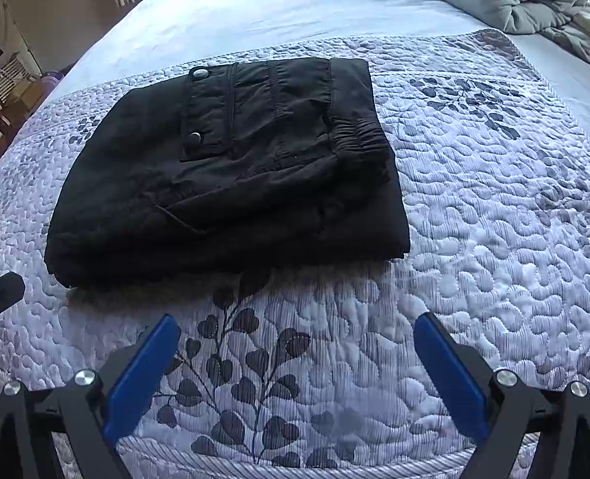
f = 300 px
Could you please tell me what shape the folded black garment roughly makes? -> It is folded into a rough, four-sided shape that is wider than it is tall.
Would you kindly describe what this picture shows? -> A folded black garment lies on a pale quilted bedspread with a dark leaf pattern, with blue-padded gripper fingers reaching in from the bottom of the view.
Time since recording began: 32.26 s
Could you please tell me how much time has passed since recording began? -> 32.26 s
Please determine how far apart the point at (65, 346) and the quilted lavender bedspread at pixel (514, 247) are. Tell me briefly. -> Close to 17.3 in.
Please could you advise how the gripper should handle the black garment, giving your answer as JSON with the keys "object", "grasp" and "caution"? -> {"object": "folded black garment", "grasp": "pinch the folded layers together gently and lift slowly", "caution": "avoid catching the bedspread underneath or letting the folds come undone"}
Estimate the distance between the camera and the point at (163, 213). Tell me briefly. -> The point at (163, 213) sits about 8.1 in away.
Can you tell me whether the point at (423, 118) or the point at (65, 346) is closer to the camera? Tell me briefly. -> The point at (65, 346), I think.
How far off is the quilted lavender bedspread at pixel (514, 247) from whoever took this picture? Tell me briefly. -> It's about 8.7 in away.
